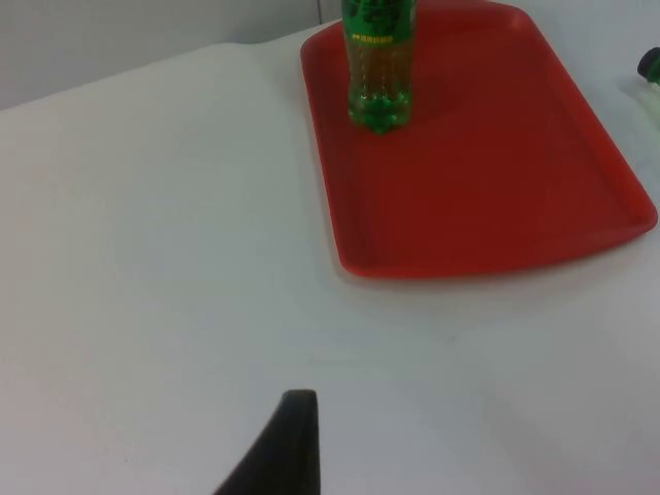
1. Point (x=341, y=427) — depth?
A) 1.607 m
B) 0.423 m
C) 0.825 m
B
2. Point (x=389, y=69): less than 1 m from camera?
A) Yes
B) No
A
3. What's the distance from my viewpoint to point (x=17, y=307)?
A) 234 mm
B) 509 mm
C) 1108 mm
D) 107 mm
B
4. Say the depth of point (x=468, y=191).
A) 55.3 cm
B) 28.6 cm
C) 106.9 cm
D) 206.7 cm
A
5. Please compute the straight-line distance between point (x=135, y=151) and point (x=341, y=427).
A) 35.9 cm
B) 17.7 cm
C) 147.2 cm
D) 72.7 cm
A
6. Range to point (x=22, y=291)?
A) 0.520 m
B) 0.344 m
A
